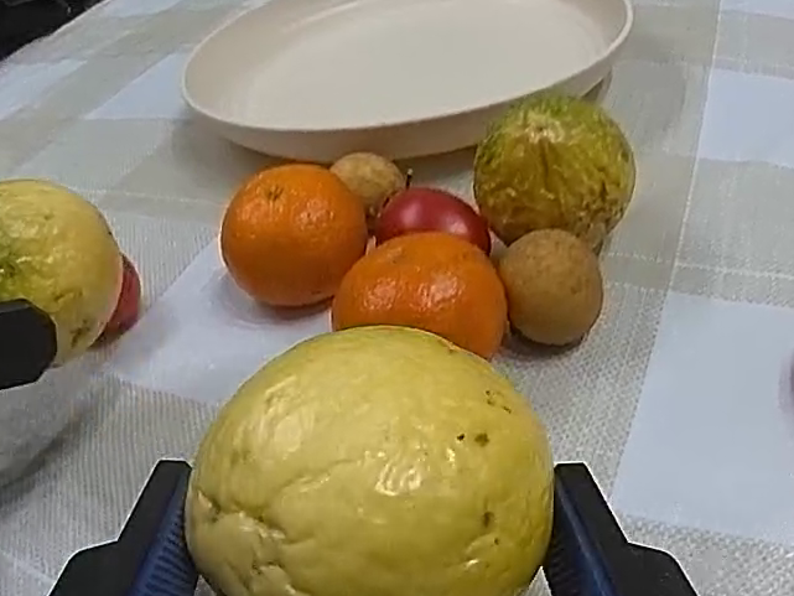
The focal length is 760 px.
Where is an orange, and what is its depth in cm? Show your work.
Location: (297, 231)
Opposite edges: (246, 290), (338, 179)
Size in pixels = √((338 - 246)² + (290 - 179)²) = 144 px
True size ≈ 4.2 cm
Depth = focal length · true size / size in pixels = 760 · 4.2 / 144 = 22.2 cm
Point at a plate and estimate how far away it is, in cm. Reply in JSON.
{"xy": [400, 57], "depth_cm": 34.4}
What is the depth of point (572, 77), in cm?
25.1
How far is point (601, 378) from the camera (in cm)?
18.4
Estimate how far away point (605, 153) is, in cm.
19.1
